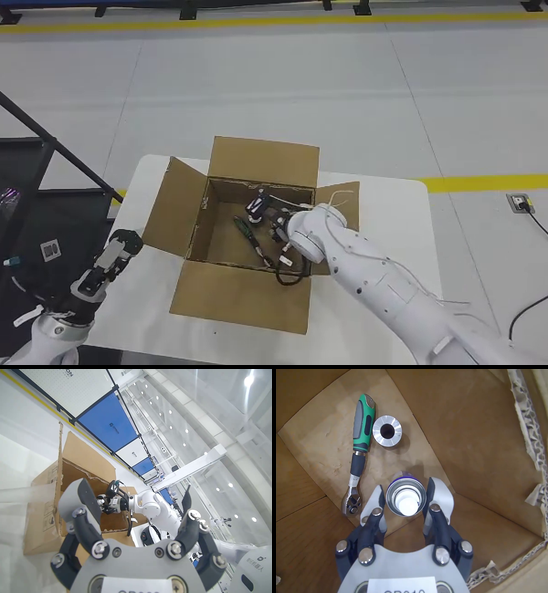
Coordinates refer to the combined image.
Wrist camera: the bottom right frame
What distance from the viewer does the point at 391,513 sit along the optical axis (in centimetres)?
21.7

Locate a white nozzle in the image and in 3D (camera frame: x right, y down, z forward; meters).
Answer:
(406,496), at (-0.002, 0.014, 0.095)

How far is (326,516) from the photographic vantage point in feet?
0.555

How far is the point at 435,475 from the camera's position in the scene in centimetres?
20.8

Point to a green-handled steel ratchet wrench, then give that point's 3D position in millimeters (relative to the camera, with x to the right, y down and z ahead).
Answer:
(361, 432), at (-69, -71, 150)

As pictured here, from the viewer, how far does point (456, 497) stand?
7.96 inches

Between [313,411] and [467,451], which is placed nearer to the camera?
[467,451]

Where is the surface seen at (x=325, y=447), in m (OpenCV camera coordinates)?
(-0.146, -0.060, 0.178)

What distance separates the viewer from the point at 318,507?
165 mm

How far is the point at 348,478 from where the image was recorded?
0.193 metres

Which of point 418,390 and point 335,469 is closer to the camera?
point 418,390

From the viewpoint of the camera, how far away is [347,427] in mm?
174

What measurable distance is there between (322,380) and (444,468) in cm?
24.9

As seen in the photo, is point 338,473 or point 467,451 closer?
point 467,451

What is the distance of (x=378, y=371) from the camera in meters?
0.159

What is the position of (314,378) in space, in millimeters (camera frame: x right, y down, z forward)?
(-134, -149, 126)

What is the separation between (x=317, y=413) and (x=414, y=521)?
27.0cm

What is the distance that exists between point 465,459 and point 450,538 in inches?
3.66
